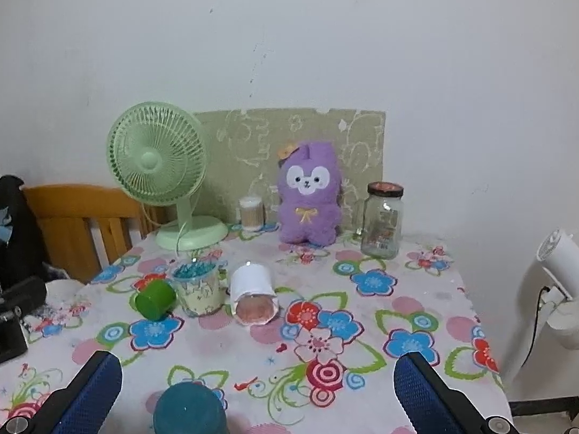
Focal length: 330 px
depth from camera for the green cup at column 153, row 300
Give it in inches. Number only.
18.9
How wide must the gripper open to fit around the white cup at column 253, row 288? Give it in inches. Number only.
2.5
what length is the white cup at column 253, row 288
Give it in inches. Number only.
3.6
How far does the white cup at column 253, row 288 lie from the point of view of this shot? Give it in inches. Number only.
18.0
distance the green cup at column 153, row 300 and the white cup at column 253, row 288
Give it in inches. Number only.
6.1
